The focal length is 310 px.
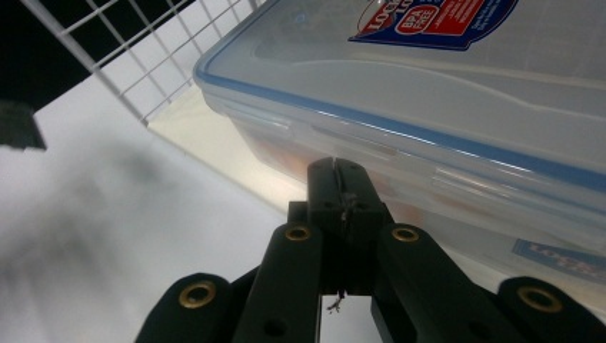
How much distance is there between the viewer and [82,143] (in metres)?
0.301

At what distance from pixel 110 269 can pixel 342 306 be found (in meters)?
0.148

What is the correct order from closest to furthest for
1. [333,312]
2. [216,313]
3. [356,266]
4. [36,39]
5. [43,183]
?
[216,313] → [356,266] → [333,312] → [43,183] → [36,39]

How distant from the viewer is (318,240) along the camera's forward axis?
2.73 inches

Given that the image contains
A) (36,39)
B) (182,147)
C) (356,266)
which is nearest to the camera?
(356,266)

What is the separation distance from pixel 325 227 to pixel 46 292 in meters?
0.214

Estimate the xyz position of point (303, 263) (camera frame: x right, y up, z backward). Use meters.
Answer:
(0.000, -0.019, -0.063)

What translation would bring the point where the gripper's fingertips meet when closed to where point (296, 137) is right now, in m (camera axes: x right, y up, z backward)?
(-0.011, 0.020, -0.018)

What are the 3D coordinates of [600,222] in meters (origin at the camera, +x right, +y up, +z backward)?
(0.065, -0.011, -0.068)

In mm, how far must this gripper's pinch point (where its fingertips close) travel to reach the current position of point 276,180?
76

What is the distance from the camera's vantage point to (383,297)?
2.96 inches

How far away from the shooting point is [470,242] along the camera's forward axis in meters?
0.113

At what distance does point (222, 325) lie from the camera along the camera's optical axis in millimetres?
55

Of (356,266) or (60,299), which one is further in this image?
(60,299)

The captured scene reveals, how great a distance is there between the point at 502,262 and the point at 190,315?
0.107 meters

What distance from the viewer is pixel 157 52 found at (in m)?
0.391

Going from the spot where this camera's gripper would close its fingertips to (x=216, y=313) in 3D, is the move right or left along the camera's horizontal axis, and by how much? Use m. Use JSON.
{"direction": "left", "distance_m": 0.024}

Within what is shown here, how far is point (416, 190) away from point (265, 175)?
10.7 cm

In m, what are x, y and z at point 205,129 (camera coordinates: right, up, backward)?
(-0.073, 0.031, -0.234)

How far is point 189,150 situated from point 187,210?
4.5 centimetres

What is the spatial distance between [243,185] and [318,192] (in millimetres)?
109

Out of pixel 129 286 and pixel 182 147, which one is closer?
pixel 129 286

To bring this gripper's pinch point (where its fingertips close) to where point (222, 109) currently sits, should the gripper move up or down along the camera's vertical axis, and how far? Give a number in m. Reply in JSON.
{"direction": "up", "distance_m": 0.038}

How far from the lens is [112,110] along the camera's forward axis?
1.071ft

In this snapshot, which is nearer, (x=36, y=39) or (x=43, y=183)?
(x=43, y=183)

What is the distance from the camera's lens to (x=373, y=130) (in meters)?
0.091

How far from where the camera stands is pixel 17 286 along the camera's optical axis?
0.206m
